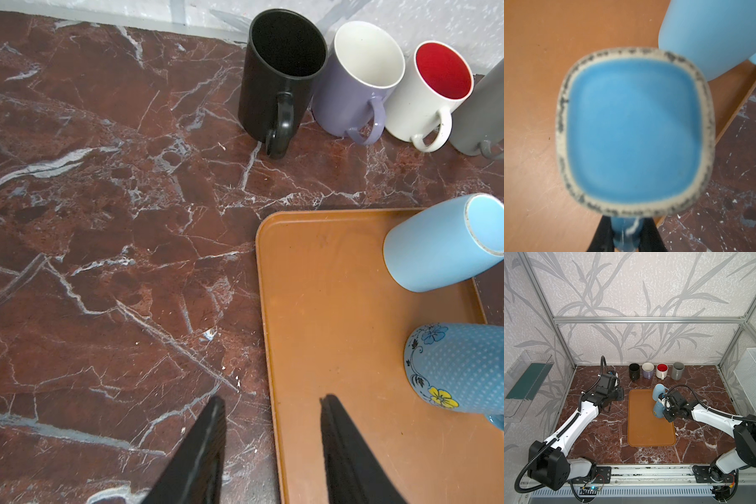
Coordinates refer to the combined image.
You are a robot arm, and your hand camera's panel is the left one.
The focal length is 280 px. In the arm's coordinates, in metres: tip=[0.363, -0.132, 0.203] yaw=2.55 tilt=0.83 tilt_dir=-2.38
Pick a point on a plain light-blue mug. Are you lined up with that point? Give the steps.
Plain light-blue mug: at (448, 242)
Going straight down, the gripper lands at: (225, 377)
Error right in the picture: about 0.193 m
Error up in the picture: about 0.111 m
Picture right, in the arm's axes = (cos(yaw), sin(yaw)) = (cos(2.55), sin(2.55)) = (-0.830, 0.558)
Picture up, in the arm's axes = (-sin(yaw), cos(yaw)) = (-0.558, -0.830)
Move = error right * picture right + error up * picture up = 0.193 * (-0.830, 0.558) + 0.111 * (-0.558, -0.830) = (-0.222, 0.016) m
New position = tip + move = (0.363, -0.132) + (-0.222, 0.016) = (0.141, -0.116) m
Length of the move = sqrt((-0.222)^2 + 0.016^2) = 0.223 m
Lined up (within 0.02 m)? 0.223 >= 0.02, so no
